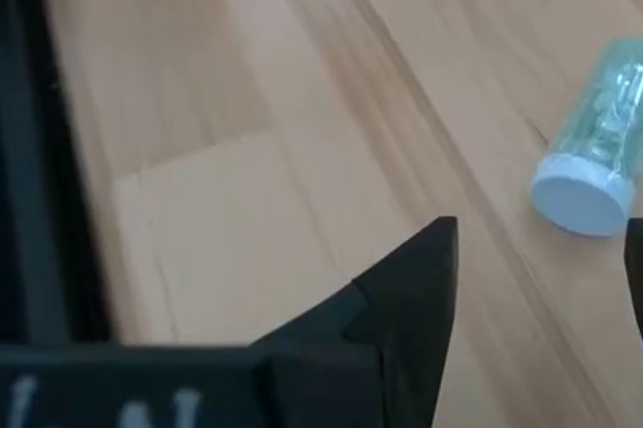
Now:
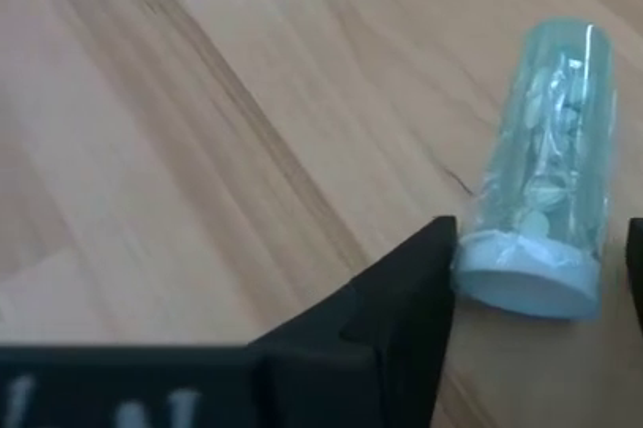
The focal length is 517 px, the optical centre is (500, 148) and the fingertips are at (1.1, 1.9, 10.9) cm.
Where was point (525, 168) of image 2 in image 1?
[588, 131]
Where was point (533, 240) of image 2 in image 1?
[591, 163]
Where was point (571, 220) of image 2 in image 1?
[618, 163]
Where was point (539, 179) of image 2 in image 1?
[599, 138]
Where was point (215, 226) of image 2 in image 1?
[372, 139]
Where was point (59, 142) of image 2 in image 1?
[266, 56]
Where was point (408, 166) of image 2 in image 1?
[504, 116]
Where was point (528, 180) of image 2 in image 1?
[591, 137]
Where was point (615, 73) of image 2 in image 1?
out of view
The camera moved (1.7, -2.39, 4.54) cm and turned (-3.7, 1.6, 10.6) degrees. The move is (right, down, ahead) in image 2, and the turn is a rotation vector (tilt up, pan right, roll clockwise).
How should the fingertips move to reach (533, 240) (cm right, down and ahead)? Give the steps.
Match in image 1: (591, 163)
Lens distortion: small
With the camera's turn undone = (591, 163) rotated by (3.7, -1.6, -10.6) degrees = (574, 114)
Disparity in y = 114 - 240 = -126 px
Pixels from centre = 114 - 148 = -34 px
Depth = (focal length * move down - pixels from centre * move ahead) / disparity = (517 * (-2.39) - (-34) * 4.54) / (-126) = (-1235.63 - (-154.36)) / (-126) = -1081.27 / (-126) = 8.6 cm
Right of the camera = (x - centre x) * depth / focal length = (533 - 500) * 8.6 / 517 = 0.5 cm
Down from the camera = (y - centre y) * depth / focal length = (240 - 148) * 8.6 / 517 = 1.5 cm
Offset = (right, down, depth) - fingertips = (0.5, 1.5, 8.6) - (1.1, 1.9, 10.9) = (-0.6, -0.4, -2.3) cm
Between the fingers? maybe
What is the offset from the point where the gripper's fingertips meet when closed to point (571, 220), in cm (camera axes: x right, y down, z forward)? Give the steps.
Match in image 1: (618, 163)
Lens distortion: small
With the camera's turn undone = (618, 163) rotated by (3.7, -1.6, -10.6) degrees = (601, 109)
Disparity in y = 109 - 220 = -111 px
Pixels from centre = 109 - 148 = -39 px
Depth = (focal length * move down - pixels from centre * move ahead) / disparity = (517 * (-2.39) - (-39) * 4.54) / (-111) = (-1235.63 - (-177.06)) / (-111) = -1058.57 / (-111) = 9.5 cm
Right of the camera = (x - centre x) * depth / focal length = (571 - 500) * 9.5 / 517 = 1.3 cm
Down from the camera = (y - centre y) * depth / focal length = (220 - 148) * 9.5 / 517 = 1.3 cm
Offset = (right, down, depth) - fingertips = (1.3, 1.3, 9.5) - (1.1, 1.9, 10.9) = (0.2, -0.6, -1.4) cm
Between the fingers? yes
